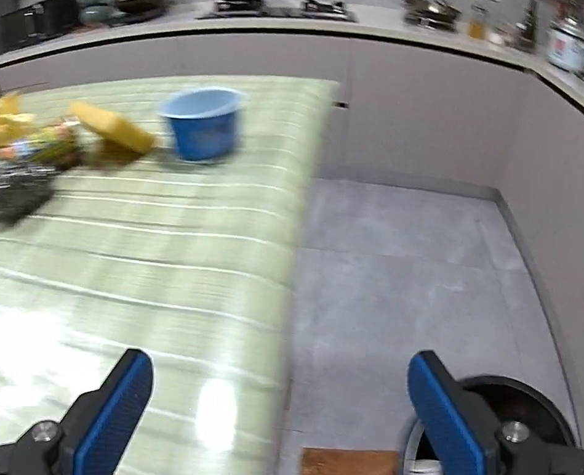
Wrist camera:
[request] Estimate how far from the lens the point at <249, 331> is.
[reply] ~205 mm.
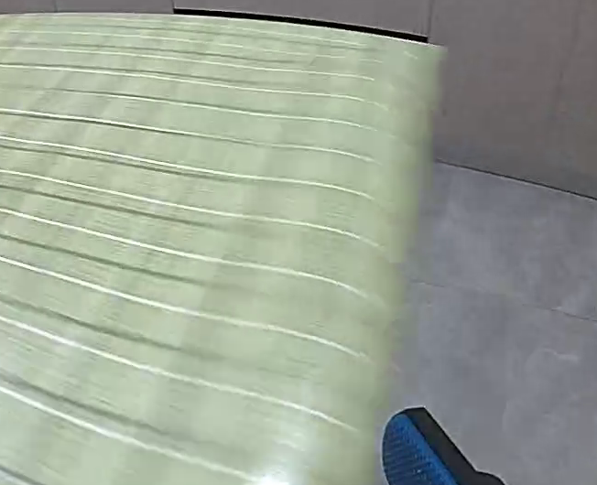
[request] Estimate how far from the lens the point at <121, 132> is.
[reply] ~345 mm.
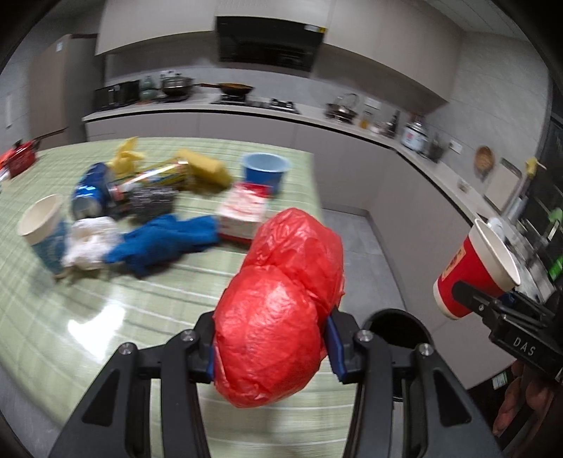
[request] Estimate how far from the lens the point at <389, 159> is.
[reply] ~1575 mm.
